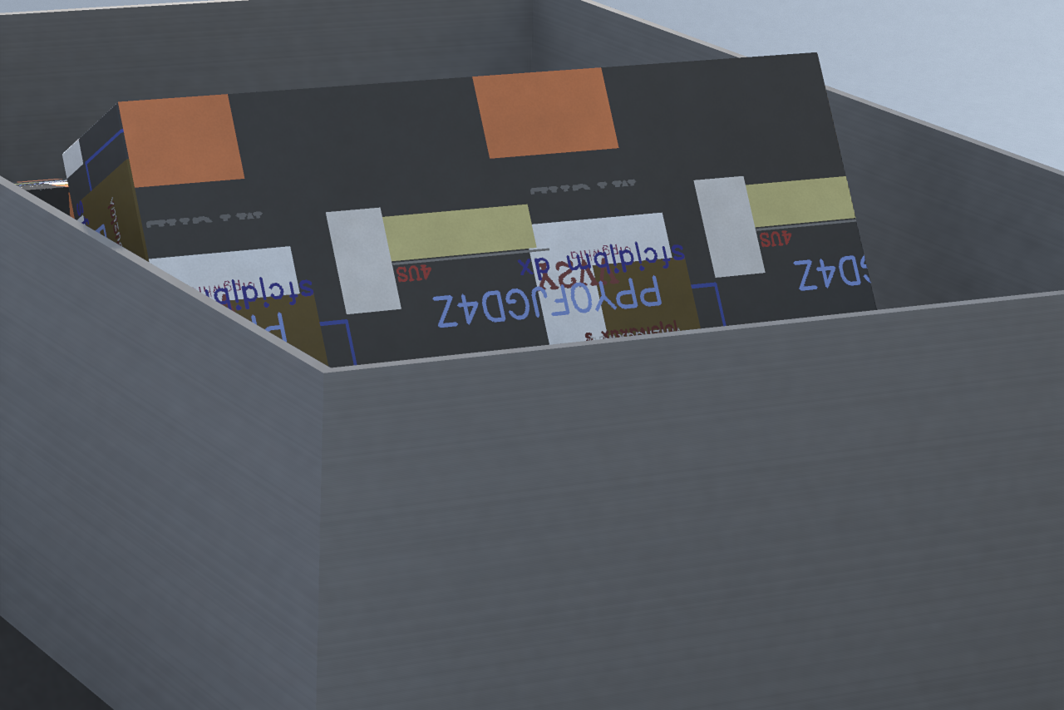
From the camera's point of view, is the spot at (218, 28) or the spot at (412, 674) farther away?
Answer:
spot at (218, 28)
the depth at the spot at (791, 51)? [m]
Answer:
6.03
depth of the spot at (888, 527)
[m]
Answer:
1.43
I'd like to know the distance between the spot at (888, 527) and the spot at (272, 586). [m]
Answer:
0.22
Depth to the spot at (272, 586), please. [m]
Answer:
1.36
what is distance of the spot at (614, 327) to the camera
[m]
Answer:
1.59
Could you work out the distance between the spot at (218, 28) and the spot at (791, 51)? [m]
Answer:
4.16
